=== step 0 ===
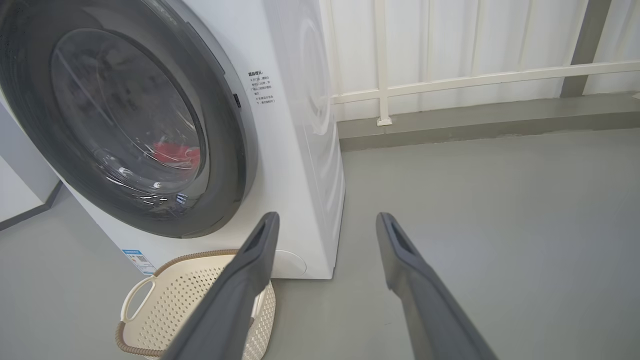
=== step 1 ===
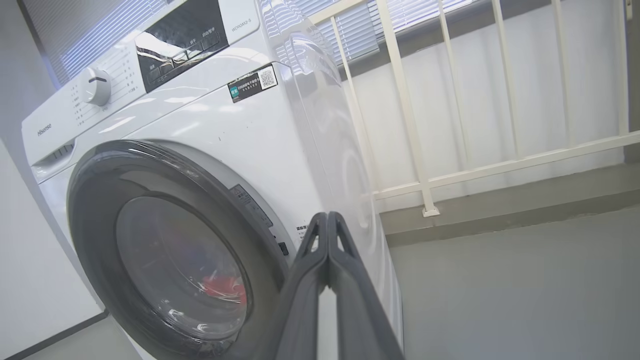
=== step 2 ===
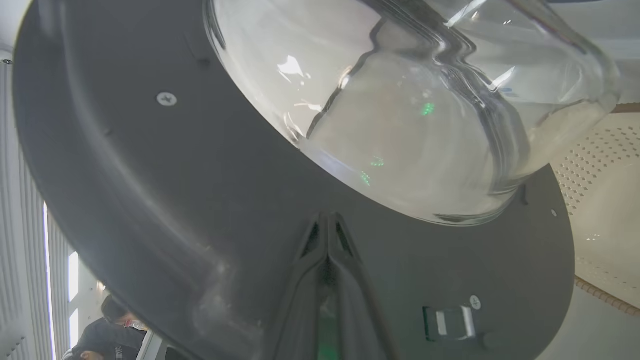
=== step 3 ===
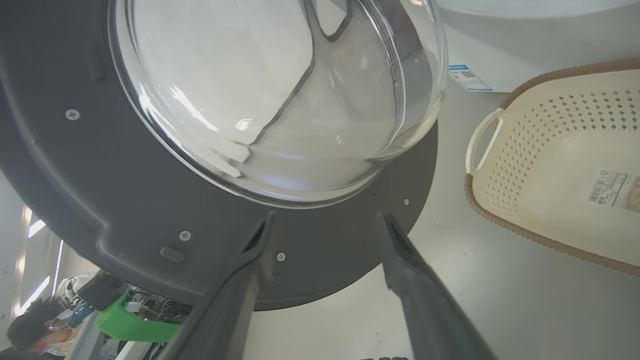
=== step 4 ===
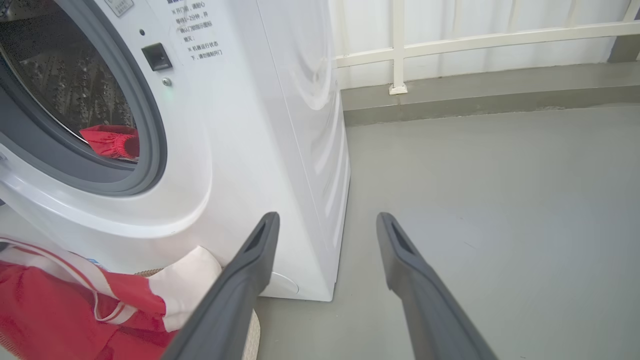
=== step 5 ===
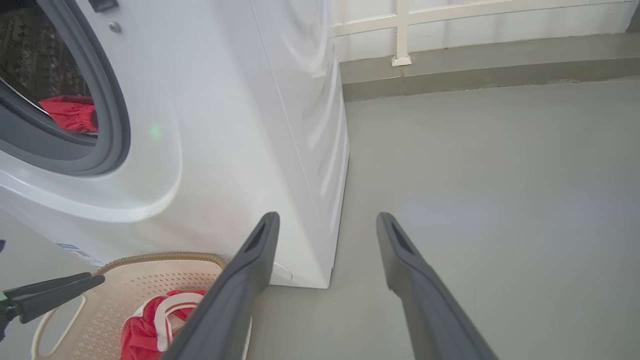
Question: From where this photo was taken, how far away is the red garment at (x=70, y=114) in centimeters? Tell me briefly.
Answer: I'd estimate 32.2 centimetres.

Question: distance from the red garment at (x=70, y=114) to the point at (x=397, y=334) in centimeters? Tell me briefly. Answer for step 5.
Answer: Somewhere around 55.1 centimetres.

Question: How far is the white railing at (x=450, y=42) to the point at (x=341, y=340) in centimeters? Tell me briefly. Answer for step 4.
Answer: Somewhere around 90.9 centimetres.

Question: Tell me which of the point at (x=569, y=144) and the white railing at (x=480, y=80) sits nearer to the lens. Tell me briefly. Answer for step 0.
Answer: The point at (x=569, y=144) is the nearer one.

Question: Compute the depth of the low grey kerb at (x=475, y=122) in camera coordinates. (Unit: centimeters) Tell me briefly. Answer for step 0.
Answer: The low grey kerb at (x=475, y=122) sits about 95.3 centimetres away.

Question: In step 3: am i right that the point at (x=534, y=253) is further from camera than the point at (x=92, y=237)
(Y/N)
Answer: Y.

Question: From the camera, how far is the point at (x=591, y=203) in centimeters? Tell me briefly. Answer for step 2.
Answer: Around 37.2 centimetres.

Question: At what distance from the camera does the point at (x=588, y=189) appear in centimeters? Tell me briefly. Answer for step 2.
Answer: 36.8 centimetres from the camera.

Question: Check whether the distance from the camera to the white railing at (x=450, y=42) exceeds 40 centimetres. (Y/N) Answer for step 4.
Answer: Y.

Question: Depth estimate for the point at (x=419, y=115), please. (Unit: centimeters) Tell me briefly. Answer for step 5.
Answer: The point at (x=419, y=115) sits about 73.2 centimetres away.

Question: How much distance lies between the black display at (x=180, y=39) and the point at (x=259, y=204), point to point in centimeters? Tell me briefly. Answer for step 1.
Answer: Roughly 22.8 centimetres in a straight line.

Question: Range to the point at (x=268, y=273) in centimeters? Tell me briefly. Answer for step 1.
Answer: It's about 30.2 centimetres away.

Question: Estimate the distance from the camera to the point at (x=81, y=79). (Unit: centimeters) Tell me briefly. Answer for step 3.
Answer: The depth is 14.9 centimetres.

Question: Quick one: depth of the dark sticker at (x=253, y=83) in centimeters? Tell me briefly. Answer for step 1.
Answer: I'd estimate 28.6 centimetres.

